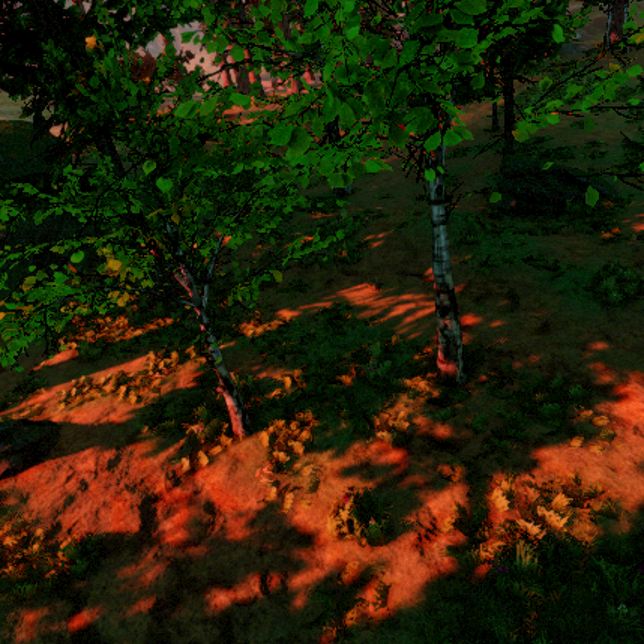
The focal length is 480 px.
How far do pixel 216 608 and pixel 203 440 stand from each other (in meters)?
2.61

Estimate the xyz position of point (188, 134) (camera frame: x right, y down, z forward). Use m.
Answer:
(-1.22, -1.70, 4.29)

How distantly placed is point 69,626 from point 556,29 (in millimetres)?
7024

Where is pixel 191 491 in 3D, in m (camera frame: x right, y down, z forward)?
(-1.84, 2.37, 6.59)

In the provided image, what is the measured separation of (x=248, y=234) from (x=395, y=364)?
3271 mm

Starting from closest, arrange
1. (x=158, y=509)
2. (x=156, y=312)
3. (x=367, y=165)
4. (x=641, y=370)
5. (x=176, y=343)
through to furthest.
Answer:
1. (x=367, y=165)
2. (x=158, y=509)
3. (x=641, y=370)
4. (x=176, y=343)
5. (x=156, y=312)

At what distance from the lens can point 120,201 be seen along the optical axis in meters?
6.64

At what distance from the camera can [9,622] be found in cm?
515

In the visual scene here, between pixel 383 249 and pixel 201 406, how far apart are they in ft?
20.9

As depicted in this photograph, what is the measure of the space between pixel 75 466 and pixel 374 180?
1596cm

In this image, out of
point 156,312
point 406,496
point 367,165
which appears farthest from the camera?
point 156,312

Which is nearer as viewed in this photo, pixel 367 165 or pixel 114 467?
pixel 367 165

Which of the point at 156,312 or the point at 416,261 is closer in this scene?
the point at 416,261

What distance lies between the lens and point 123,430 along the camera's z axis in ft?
25.9

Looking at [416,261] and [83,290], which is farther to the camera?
[416,261]

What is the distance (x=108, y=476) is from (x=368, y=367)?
14.0 ft

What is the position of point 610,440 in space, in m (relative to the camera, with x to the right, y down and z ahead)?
(3.40, 1.41, 5.94)

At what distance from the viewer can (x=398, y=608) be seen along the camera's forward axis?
4.76 metres

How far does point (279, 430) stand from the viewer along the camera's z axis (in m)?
7.35

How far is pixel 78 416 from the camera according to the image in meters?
8.64

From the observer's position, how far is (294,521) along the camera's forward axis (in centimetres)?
590

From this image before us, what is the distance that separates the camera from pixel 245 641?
190 inches

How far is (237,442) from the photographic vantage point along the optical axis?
23.9ft
